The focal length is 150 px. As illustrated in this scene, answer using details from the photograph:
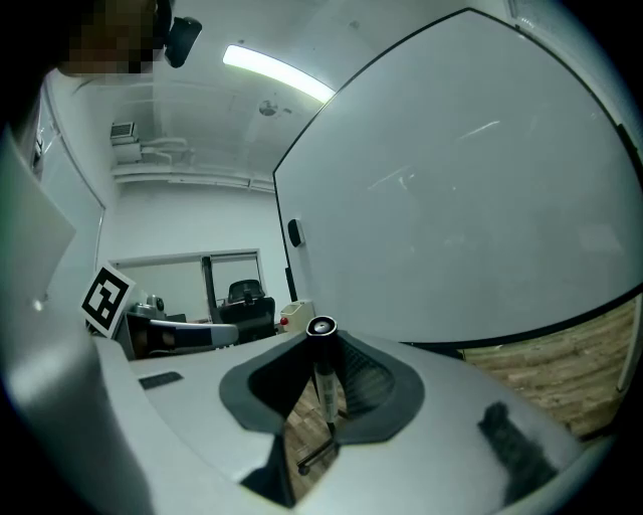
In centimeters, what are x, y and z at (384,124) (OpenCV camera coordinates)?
(16.6, -36.5, 31.9)

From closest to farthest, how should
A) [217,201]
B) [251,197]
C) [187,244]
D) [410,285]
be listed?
[410,285], [187,244], [217,201], [251,197]

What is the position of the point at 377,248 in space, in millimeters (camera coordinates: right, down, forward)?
(140, -22, 381)

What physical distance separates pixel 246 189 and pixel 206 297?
1.901 m

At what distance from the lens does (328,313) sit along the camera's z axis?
53.9 centimetres

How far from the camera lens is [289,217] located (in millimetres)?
687

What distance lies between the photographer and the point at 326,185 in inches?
19.63

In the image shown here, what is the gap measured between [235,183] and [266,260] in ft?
4.489

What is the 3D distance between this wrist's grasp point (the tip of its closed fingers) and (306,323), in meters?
0.502

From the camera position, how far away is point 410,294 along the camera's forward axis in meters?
0.324

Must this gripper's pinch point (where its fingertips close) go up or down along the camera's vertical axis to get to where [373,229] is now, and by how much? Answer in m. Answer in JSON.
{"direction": "up", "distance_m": 0.126}

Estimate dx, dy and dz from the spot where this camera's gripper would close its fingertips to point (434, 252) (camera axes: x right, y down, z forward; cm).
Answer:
(24.3, -6.3, 17.4)

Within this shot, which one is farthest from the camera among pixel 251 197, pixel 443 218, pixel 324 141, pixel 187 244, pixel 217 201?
pixel 251 197

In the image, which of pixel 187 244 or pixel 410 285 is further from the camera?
pixel 187 244

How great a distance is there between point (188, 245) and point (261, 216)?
1274 millimetres

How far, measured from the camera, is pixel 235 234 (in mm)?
2205

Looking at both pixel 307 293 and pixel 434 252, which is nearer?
pixel 434 252

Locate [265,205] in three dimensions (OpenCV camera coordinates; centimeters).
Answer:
(-105.9, -95.2, 260.7)

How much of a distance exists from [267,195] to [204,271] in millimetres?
1716

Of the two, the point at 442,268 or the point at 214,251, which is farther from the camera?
the point at 214,251

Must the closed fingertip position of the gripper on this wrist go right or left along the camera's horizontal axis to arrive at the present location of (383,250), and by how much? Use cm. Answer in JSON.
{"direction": "right", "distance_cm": 15.9}

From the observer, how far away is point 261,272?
2.381m

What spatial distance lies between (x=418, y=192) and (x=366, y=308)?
330 millimetres

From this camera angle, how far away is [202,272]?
188.0cm

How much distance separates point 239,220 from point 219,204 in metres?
0.423

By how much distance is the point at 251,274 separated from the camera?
2354 millimetres

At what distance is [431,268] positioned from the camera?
0.287 m
